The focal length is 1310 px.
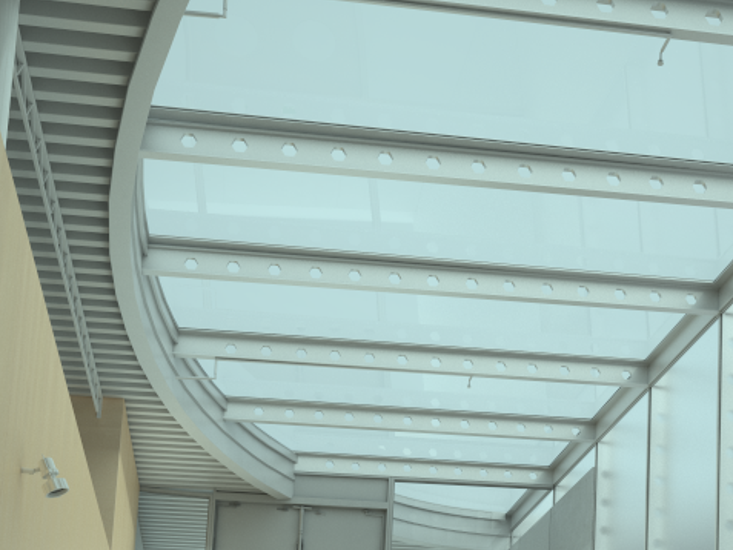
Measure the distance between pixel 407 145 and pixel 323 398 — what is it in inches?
194

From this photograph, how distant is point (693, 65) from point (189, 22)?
2.83m

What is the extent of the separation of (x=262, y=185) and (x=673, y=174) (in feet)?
9.05

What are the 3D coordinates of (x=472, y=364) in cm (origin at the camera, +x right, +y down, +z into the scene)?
(95, 77, 1225)

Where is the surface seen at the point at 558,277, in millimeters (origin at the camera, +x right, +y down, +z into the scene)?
(1503, 6, 10747)

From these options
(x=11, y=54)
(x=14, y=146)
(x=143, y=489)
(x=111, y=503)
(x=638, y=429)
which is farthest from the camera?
(x=143, y=489)

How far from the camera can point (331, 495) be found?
1505cm

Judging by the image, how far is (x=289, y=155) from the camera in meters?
9.25

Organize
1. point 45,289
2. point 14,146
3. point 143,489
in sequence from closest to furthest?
point 14,146
point 45,289
point 143,489

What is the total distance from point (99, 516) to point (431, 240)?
327cm

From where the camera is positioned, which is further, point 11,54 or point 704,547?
point 704,547

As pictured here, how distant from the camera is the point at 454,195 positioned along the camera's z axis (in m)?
9.69

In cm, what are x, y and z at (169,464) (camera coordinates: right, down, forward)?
(-207, 192, 1404)

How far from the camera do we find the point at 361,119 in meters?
8.83

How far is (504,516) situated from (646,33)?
860 cm

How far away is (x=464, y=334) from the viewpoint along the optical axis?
39.1ft

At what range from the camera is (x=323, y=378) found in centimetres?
1298

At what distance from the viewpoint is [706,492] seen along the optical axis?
10.4m

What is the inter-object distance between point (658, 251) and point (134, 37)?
458 cm

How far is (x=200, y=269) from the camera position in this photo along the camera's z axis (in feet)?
34.0

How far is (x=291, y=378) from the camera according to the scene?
13.0 meters

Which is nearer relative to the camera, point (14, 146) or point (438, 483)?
point (14, 146)

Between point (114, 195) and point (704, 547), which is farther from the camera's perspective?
point (704, 547)
